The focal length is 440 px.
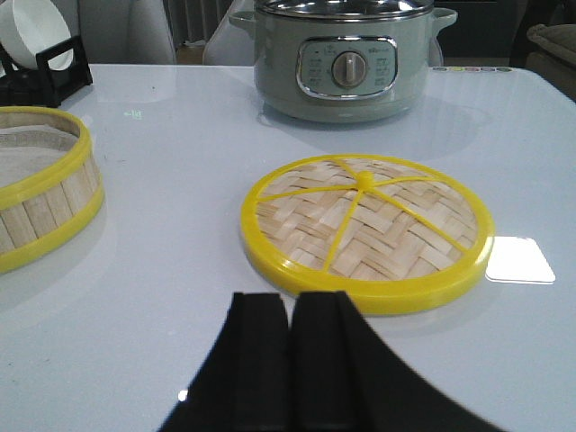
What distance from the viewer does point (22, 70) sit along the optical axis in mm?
682

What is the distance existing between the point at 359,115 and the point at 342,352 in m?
0.506

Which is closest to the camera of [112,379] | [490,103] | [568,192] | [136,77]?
[112,379]

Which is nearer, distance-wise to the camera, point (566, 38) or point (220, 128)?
point (220, 128)

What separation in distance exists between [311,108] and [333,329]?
49.3 cm

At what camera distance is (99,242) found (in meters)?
0.395

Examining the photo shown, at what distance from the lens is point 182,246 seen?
389 millimetres

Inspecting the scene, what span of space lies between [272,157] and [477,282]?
273mm

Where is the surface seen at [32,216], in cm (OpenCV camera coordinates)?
(-20.5, 0.9, 36.3)

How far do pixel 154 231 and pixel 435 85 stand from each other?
0.552 meters

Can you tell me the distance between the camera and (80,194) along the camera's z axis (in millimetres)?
404

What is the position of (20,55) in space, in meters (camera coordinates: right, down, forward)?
(-0.381, -0.216, 0.644)

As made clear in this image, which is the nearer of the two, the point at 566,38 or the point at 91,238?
the point at 91,238

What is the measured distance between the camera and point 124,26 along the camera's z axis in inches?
37.20

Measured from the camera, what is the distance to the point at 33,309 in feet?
1.077

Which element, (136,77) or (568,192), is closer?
(568,192)

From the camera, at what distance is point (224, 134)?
58.9 cm

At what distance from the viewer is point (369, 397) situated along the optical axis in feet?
0.233

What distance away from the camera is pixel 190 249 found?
0.385 meters

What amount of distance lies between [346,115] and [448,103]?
0.667 feet

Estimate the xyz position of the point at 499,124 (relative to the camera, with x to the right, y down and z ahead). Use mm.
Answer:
(291, -110, 608)

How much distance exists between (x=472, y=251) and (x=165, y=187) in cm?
30.7

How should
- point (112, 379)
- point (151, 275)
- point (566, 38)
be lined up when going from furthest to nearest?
point (566, 38)
point (151, 275)
point (112, 379)
